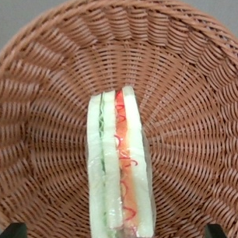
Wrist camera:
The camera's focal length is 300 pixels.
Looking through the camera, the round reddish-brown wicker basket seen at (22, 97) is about 32.0 centimetres away.
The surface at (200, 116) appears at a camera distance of 32.0 centimetres.
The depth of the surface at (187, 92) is 31.9 centimetres.
